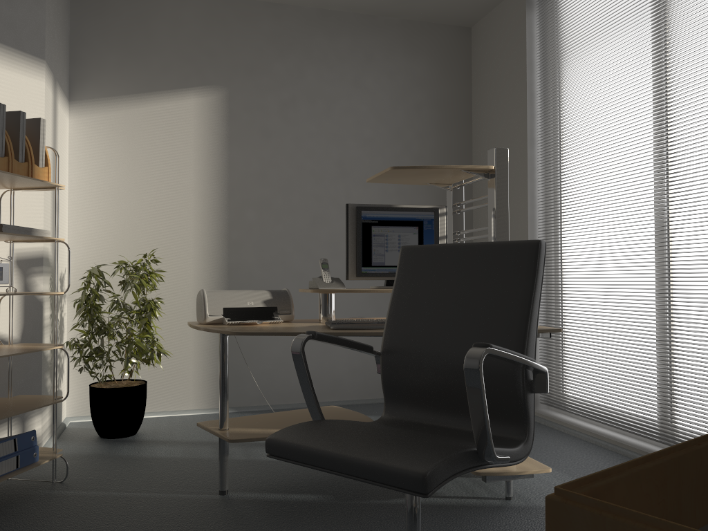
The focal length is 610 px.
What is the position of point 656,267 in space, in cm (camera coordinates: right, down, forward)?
(162, 1, 329)

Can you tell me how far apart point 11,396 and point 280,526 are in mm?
1511

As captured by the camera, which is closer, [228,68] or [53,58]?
[53,58]

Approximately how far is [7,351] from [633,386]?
3.20 meters

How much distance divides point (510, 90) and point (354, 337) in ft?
7.02

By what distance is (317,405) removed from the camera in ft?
5.63

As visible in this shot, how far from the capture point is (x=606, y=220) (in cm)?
370

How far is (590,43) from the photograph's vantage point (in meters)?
3.66

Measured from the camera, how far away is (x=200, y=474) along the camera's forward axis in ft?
9.67

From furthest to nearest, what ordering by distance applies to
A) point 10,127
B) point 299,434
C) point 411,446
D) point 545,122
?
point 545,122 > point 10,127 > point 299,434 > point 411,446

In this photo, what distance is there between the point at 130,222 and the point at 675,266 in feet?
11.1

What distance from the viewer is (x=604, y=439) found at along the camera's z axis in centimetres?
344

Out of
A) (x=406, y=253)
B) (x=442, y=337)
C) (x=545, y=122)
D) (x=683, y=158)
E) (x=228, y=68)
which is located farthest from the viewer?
(x=228, y=68)

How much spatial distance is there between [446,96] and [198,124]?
1.96 meters

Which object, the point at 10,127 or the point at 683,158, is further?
the point at 683,158

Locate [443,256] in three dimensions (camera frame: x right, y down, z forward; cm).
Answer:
(28, -3, 192)

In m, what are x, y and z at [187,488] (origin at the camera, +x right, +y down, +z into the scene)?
(-0.75, 1.00, 2.75)

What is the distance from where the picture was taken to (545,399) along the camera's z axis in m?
4.19

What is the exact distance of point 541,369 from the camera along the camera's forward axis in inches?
63.0

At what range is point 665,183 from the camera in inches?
124

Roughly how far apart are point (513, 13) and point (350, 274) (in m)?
2.58

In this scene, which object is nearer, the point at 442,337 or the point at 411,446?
the point at 411,446

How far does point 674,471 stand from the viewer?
29 cm
